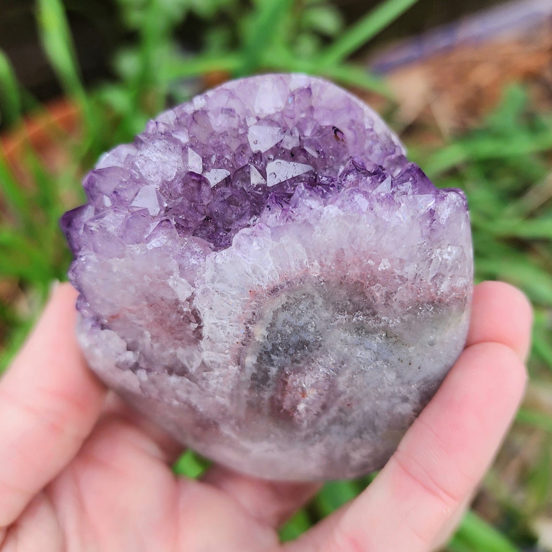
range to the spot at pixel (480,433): 16.4 centimeters.
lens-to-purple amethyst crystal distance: 16.1 centimeters.
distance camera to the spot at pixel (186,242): 16.3 centimeters.
